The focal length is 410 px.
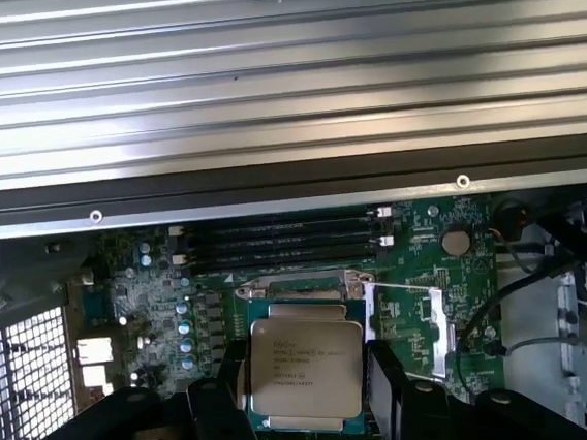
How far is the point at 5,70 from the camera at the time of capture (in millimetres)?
314

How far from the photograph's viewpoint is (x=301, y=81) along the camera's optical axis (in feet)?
1.074

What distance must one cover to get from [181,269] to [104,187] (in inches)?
6.21

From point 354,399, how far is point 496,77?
0.293 metres

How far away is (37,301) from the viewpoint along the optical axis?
0.726 ft

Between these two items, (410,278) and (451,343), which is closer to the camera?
(451,343)

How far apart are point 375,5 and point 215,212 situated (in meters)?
0.260

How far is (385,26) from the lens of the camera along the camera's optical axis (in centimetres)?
32.8

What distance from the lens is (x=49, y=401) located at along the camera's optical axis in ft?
1.023

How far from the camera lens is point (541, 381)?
1.053 ft

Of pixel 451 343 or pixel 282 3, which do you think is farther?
pixel 282 3

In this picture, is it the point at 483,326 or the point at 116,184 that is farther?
the point at 483,326

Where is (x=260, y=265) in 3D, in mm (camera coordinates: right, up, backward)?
(-24, -34, -300)

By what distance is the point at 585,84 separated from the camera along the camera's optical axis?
329 mm

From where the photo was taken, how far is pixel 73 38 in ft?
1.053

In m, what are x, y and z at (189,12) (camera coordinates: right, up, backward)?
(-0.083, 0.165, -0.326)

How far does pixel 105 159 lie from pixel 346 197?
9.42 inches

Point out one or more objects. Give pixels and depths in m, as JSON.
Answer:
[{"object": "cpu", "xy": [305, 370], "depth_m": 0.139}, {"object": "memory sticks", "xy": [281, 239], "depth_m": 0.300}]
